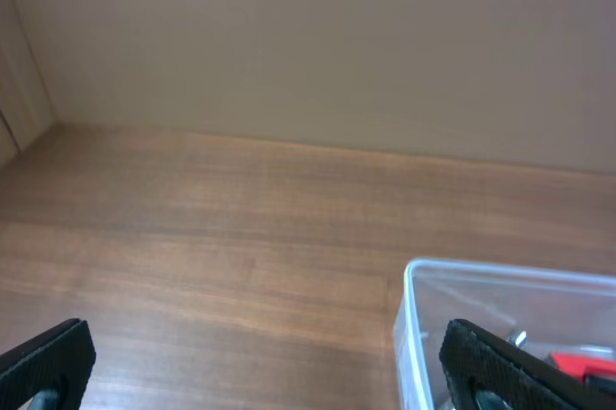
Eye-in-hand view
Along the gripper's forward direction, how far do the fingertips have left to the container at pixel (570, 306)? Round it.
about 21 centimetres
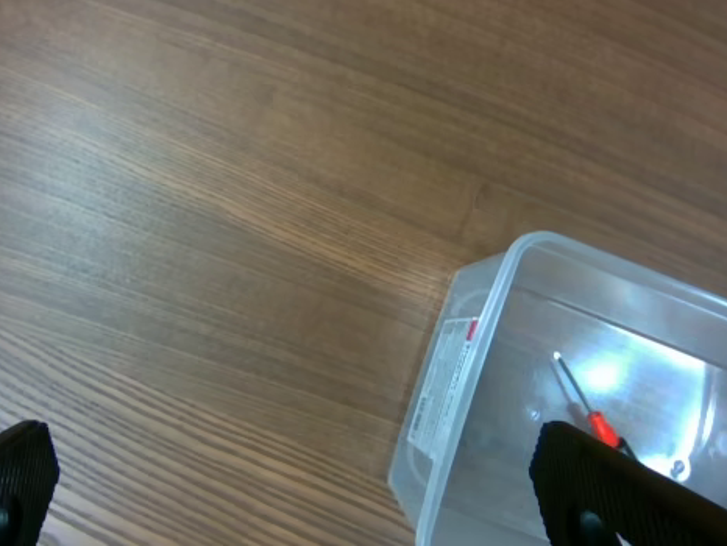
Along the gripper's forward direction, how far do the fingertips have left to the container at pixel (680, 359)? Round it.
about 23 centimetres
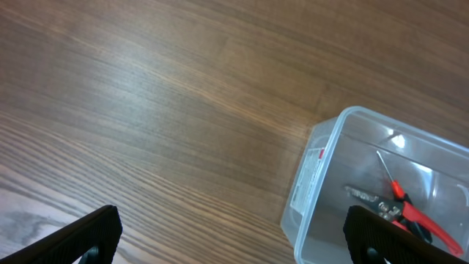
Along the gripper's forward direction, how far do the fingertips have left to the container at pixel (427, 160)? Round it.
about 24 centimetres
